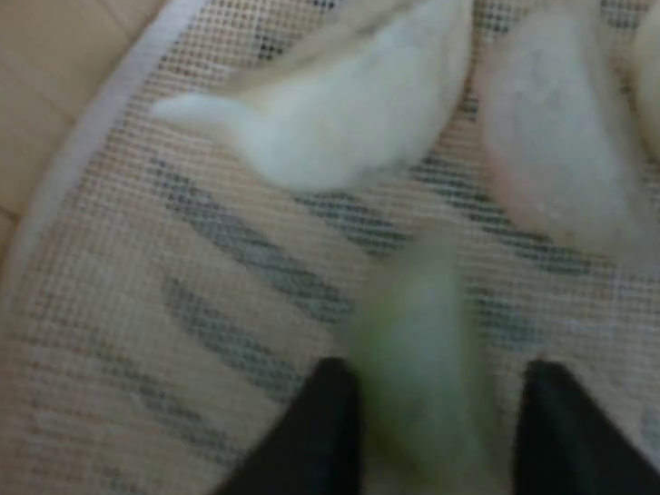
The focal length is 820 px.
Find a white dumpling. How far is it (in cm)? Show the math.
Position in the image: (356, 101)
Edge pixels: (320, 25), (412, 164)
Apparent size = sqrt((412 - 320)^2 + (164 - 25)^2) = 167 px
Actual size: about 2.5 cm
Depth = focal length * actual size / apparent size = 820 * 2.5 / 167 = 12.3 cm
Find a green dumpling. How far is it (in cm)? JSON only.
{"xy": [415, 336], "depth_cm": 11.2}
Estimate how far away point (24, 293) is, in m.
0.112
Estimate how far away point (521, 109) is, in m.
0.118
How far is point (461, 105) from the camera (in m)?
0.126
